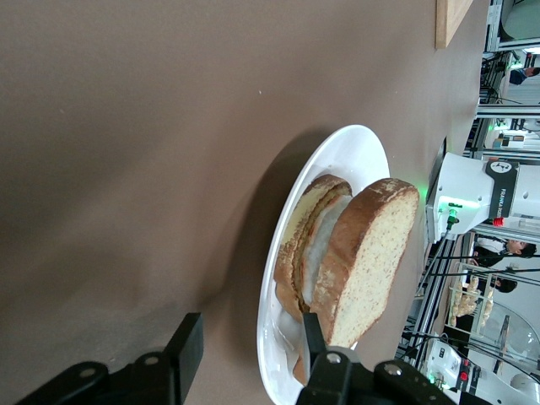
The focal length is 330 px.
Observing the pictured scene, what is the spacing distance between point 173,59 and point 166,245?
0.087m

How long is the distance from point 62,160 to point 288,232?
5.60 inches

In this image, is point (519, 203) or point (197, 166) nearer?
point (197, 166)

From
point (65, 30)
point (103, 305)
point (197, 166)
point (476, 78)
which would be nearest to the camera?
point (65, 30)

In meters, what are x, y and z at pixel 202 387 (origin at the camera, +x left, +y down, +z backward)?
(0.043, 0.111, -0.198)

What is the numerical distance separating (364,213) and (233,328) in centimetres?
11.3

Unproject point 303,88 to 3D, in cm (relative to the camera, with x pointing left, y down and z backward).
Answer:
(-2.2, -8.5, -23.6)

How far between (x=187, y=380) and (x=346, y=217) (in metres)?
0.122

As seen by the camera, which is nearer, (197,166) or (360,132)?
(197,166)

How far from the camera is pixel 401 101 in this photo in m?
0.435

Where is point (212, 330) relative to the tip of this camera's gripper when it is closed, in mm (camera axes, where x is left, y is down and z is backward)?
(26, 13, -33)

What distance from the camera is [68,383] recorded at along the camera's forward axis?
10.1 centimetres

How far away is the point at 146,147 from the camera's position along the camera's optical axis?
14.2 cm

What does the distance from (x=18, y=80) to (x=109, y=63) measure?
0.103 ft

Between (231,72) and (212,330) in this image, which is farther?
(212,330)

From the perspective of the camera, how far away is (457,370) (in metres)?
1.327

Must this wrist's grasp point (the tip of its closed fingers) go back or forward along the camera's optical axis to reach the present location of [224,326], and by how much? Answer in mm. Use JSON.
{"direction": "forward", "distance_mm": 41}

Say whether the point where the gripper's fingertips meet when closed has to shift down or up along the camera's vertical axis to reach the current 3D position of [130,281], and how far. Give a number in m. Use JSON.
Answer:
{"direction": "up", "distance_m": 0.028}

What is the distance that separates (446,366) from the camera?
4.316ft

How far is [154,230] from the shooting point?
15.3 cm

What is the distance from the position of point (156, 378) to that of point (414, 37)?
0.500 metres

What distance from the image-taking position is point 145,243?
0.150 meters

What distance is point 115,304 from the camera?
0.468ft

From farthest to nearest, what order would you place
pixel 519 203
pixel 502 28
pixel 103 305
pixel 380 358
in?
pixel 502 28, pixel 519 203, pixel 380 358, pixel 103 305

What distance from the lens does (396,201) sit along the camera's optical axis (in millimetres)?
210

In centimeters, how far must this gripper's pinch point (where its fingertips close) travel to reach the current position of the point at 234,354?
6.8

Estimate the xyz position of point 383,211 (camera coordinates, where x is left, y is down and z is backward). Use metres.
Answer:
(-0.068, 0.003, -0.200)
